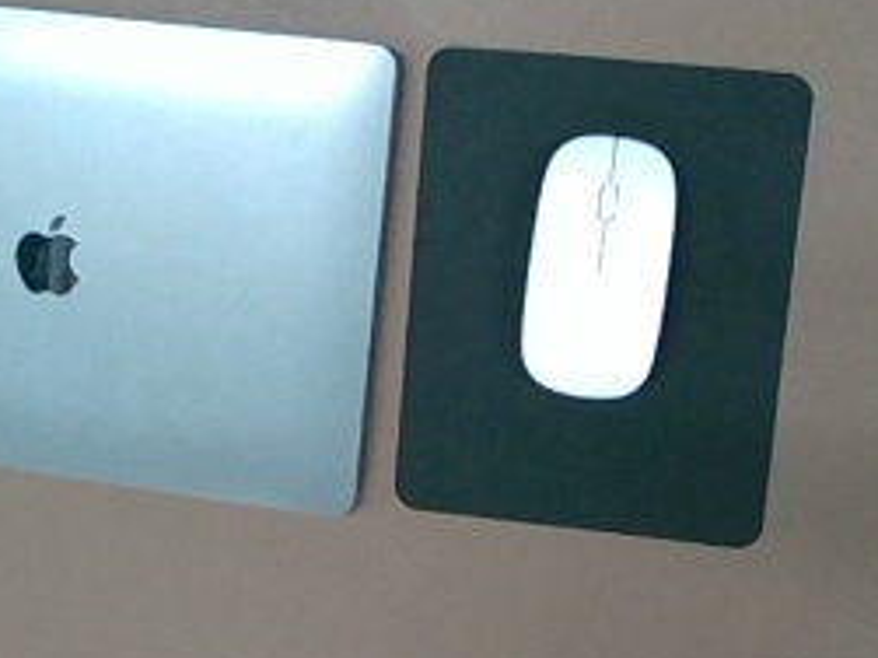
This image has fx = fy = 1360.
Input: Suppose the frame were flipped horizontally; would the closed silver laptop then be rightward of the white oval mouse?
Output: yes
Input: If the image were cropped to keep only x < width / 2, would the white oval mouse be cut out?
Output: yes
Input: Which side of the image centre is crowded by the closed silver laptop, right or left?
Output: left
